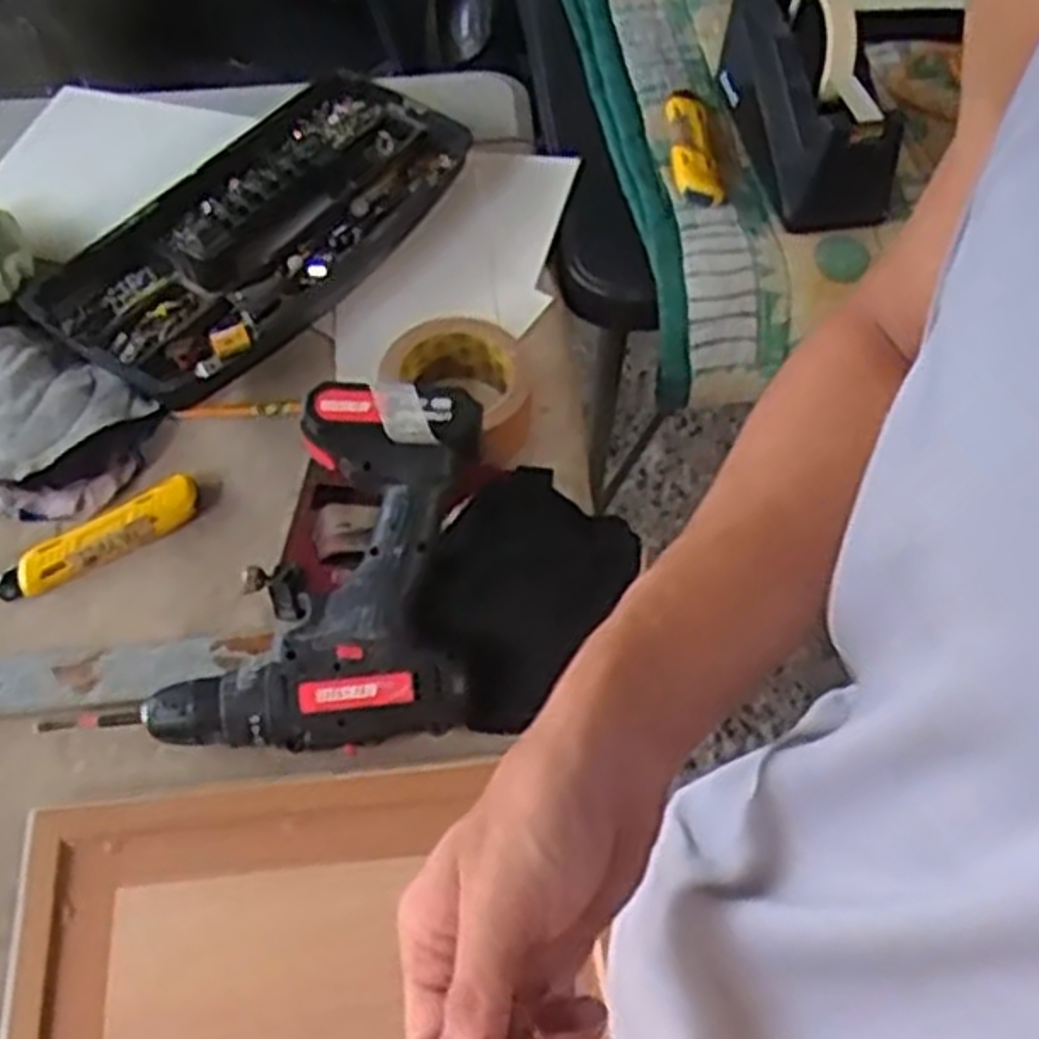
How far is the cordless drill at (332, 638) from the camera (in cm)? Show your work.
Opposite edges: (41, 721), (467, 721)
True size across the line of sight ≈ 25.1 cm
Size in the image = 467 - 41 = 426 px
Focal length ≈ 1090 px
Depth = focal length · true size / size in the image = 1090 · 25.1 / 426 = 64.2 cm
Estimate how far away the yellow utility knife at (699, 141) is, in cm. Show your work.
Opposite edges: (681, 90), (702, 205)
True size across the line of sight ≈ 9.4 cm
Size in the image = √((702 - 681)² + (205 - 90)²) = 117 px
Depth = focal length · true size / size in the image = 1090 · 9.4 / 117 = 87.6 cm
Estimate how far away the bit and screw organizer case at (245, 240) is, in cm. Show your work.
Opposite edges: (88, 360), (437, 111)
True size across the line of sight ≈ 33.7 cm
Size in the image = √((437 - 88)² + (360 - 111)²) = 429 px
Depth = focal length · true size / size in the image = 1090 · 33.7 / 429 = 85.6 cm
